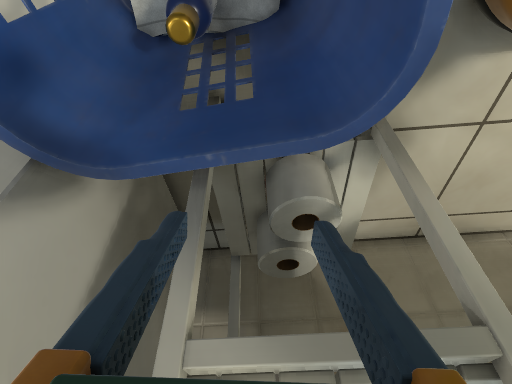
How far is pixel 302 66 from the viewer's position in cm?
32.2

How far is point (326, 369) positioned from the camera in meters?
0.225

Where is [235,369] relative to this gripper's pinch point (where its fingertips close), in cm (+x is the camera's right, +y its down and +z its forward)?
(-1.3, 11.9, 5.2)

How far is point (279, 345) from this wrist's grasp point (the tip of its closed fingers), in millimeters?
117

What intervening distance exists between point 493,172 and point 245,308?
715 millimetres

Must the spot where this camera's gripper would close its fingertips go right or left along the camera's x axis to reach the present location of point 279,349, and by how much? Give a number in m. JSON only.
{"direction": "right", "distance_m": 0.022}

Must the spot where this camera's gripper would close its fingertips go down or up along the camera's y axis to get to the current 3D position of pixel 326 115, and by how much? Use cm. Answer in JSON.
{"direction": "up", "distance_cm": 9.7}

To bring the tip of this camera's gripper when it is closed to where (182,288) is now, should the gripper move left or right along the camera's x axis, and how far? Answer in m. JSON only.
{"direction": "left", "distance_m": 0.066}

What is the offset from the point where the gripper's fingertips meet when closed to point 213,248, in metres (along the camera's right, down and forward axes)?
(-0.134, 0.160, 0.724)

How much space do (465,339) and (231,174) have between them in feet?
1.177

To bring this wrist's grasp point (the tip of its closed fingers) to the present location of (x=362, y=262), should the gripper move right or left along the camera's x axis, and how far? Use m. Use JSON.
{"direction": "right", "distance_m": 0.051}

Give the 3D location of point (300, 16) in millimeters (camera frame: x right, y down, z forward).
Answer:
(59, -232, 364)

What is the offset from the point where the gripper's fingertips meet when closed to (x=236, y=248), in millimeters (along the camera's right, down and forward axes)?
(-42, 109, 473)

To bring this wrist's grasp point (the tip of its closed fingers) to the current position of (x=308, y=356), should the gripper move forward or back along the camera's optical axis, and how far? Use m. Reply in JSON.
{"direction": "forward", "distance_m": 0.047}

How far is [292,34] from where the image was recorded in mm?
361

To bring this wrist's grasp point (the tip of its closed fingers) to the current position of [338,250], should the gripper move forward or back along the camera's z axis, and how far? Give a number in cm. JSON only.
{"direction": "back", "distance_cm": 3.5}

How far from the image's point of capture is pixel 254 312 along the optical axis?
0.747 m

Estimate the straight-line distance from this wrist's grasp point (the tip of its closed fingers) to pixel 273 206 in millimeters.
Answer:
235

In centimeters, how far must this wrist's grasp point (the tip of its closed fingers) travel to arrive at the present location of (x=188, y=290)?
12.8

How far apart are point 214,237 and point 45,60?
632 millimetres
